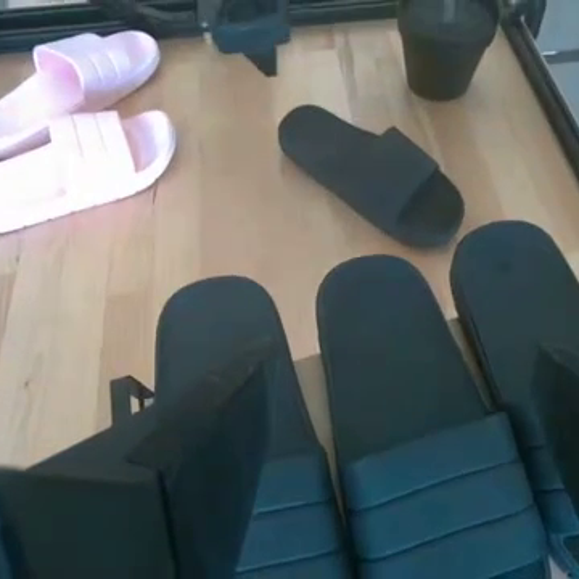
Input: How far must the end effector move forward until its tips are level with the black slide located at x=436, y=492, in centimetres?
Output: 7.1
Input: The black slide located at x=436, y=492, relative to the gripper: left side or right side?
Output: right
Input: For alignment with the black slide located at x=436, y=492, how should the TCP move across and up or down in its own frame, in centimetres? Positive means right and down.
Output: (1.9, 9.5)
